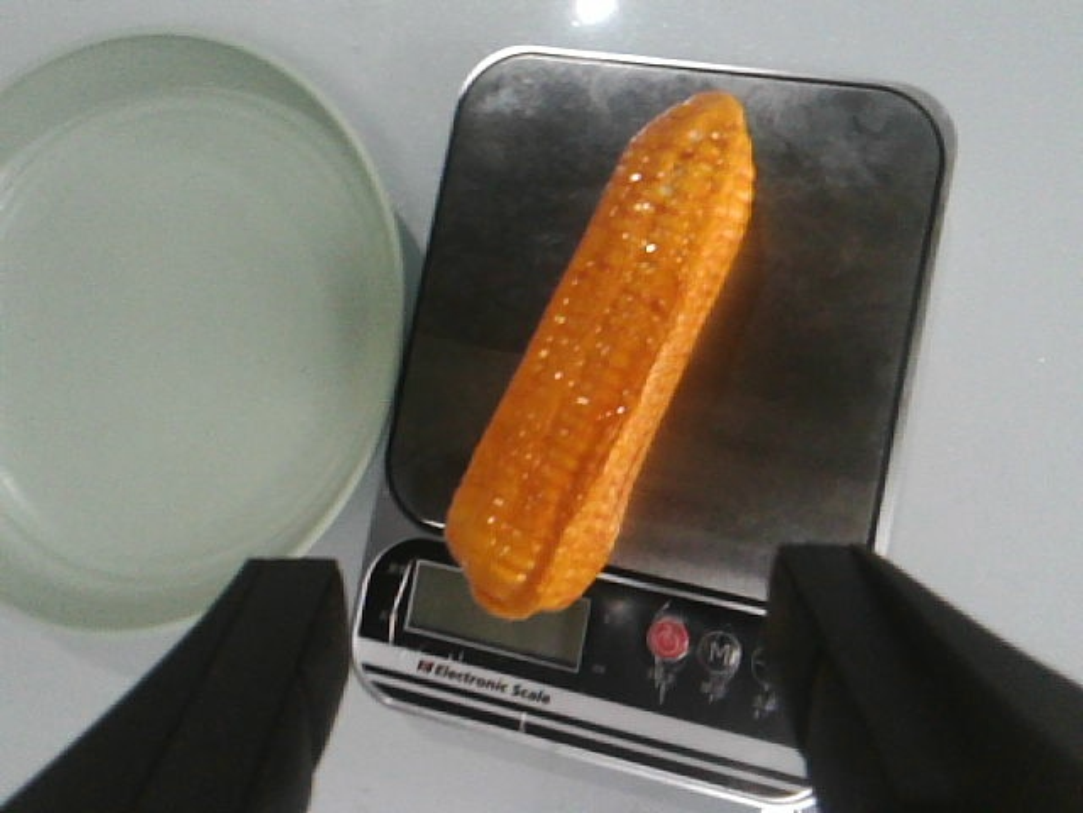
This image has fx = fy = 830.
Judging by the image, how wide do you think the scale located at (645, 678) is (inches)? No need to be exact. roughly 5 inches
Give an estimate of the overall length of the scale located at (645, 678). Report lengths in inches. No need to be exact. Probably 8 inches.
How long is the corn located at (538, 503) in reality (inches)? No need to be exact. around 5 inches
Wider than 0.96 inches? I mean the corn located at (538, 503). Yes.
